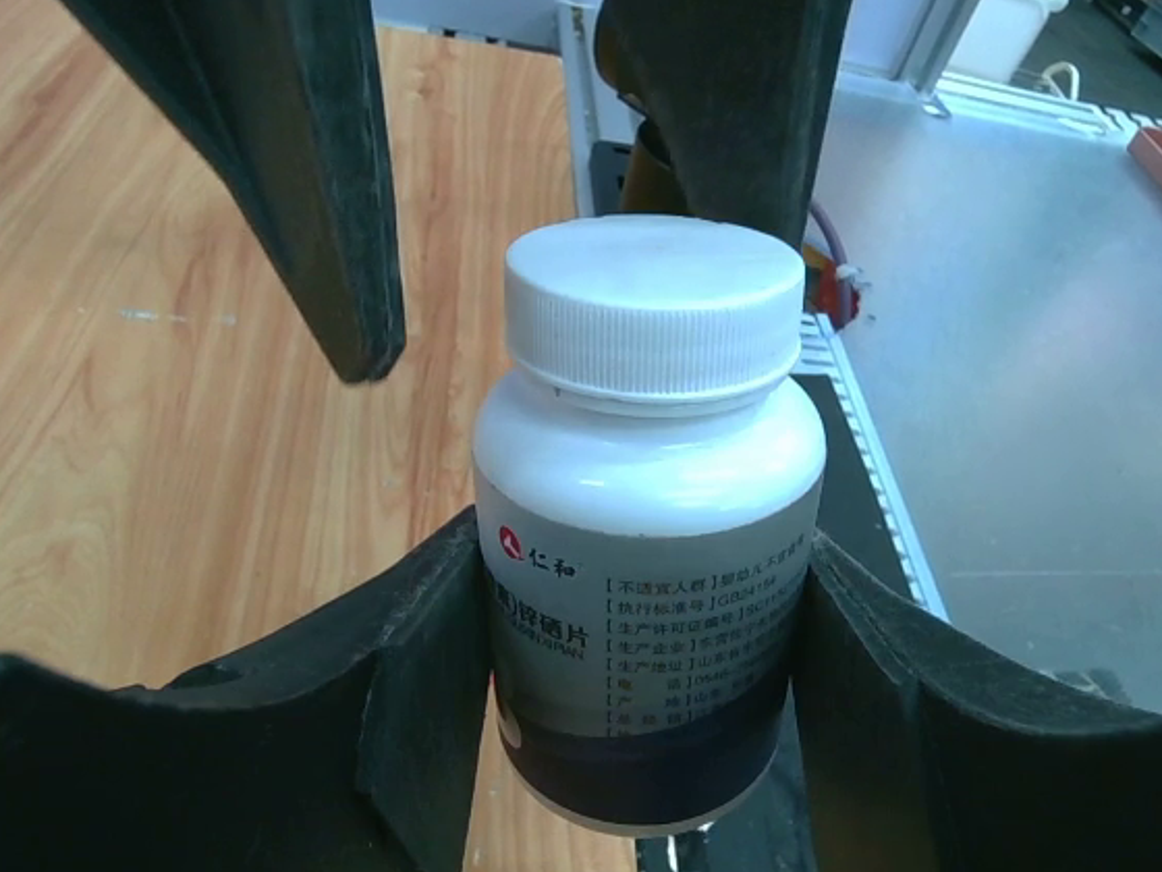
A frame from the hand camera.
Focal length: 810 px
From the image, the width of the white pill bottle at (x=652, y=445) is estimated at 4 centimeters.
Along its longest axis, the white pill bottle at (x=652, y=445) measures 9 centimeters.
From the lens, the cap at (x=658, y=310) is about 9 centimeters away.
